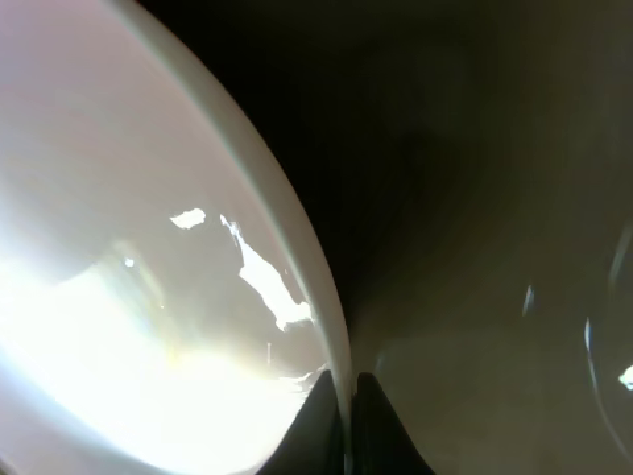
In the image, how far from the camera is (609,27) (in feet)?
0.222

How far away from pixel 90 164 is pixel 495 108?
9.8 cm

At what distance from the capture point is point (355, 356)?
0.356 ft

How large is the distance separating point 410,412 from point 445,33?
0.088 m

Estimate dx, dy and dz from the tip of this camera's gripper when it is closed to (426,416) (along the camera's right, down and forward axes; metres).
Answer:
(0.021, 0.011, 0.012)

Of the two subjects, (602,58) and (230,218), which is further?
(230,218)

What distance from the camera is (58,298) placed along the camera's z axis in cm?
14.1

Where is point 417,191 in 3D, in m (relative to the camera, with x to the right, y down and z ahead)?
(0.022, -0.010, 0.091)

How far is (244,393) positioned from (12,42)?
0.105m

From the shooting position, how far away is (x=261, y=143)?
9.5cm

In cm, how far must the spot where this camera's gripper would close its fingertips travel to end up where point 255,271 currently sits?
3.5

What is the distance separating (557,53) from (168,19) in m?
0.080

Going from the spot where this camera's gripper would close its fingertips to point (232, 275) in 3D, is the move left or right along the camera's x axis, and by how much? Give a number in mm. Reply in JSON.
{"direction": "left", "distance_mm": 27}

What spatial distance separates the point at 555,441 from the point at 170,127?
11.9 cm

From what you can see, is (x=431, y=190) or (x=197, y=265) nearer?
(x=431, y=190)

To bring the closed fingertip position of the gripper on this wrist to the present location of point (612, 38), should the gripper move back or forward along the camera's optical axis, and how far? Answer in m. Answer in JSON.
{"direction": "back", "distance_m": 0.027}

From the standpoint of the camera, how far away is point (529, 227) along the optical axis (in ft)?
0.280

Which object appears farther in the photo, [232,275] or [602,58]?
[232,275]

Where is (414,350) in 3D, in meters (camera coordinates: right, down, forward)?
(0.024, 0.027, 0.101)

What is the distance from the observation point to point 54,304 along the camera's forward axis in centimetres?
14.3

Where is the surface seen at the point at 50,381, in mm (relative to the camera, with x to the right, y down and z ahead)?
(-93, 51, 157)

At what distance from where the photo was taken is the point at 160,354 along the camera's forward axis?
131 millimetres

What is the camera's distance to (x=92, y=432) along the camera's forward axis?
0.156 meters

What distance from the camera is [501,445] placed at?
0.342 feet

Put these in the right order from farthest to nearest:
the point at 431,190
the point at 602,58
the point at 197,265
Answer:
the point at 197,265 > the point at 431,190 > the point at 602,58

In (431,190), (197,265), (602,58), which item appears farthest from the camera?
(197,265)

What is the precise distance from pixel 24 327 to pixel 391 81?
147mm
